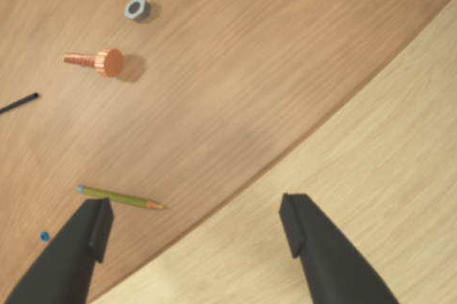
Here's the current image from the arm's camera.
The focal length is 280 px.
Query: Would the gripper have to move left or right to meet the nut at column 135, row 7? Answer in a sentence.
Result: To bring the tool in line with the nut at column 135, row 7, nudge it left.
Query: Tell me how far the end effector's fingertips are from the pencil. (Unit: cm) Answer in a sentence.
Result: The Euclidean distance from the gripper fingertips to the pencil is 12.3 cm.
Query: Exercise: find the lateral displacement from the fingertips to the nut at column 44, row 236. (Unit: cm) Answer in a sentence.
Result: I need to move sideways to line up with the nut at column 44, row 236, and the move is 16.1 cm to the left.
Query: Let me know the depth of pixel column 389, row 26. (Unit: cm) Answer in a sentence.
Result: In camera coordinates, pixel column 389, row 26 has a depth of 13.3 cm.
